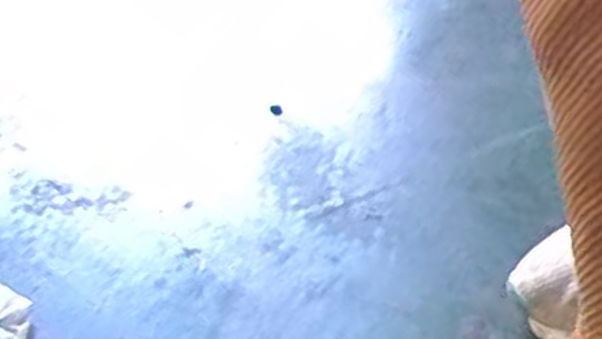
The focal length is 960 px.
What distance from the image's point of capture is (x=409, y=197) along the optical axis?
0.76m

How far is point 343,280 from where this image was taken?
0.69 metres

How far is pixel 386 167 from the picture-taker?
2.605 ft

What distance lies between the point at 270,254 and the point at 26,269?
7.37 inches

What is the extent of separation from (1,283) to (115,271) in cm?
8.7

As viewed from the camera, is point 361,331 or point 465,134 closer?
point 361,331

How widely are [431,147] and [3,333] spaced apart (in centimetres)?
37.4

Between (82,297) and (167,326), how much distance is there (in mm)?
75

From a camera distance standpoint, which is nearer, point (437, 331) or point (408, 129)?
point (437, 331)

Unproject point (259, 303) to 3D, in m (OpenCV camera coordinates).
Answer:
(-0.029, 0.094, 0.680)

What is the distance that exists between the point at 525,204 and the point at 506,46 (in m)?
0.23

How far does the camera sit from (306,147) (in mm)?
819

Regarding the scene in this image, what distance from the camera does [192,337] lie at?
66.3 centimetres

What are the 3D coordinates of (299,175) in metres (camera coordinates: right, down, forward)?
(-0.002, 0.005, 0.790)

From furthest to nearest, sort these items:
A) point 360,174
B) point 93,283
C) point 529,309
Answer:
point 360,174 → point 93,283 → point 529,309

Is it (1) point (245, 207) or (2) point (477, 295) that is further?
(1) point (245, 207)

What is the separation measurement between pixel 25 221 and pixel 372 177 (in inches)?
11.21

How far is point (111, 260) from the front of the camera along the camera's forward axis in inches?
28.70

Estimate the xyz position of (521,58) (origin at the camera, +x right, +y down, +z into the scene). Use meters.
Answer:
(0.206, -0.104, 0.901)

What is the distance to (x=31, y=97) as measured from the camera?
0.99 m

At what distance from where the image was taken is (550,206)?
0.73 metres

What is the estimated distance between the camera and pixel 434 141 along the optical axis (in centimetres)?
82.2

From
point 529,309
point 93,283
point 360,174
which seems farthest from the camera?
point 360,174
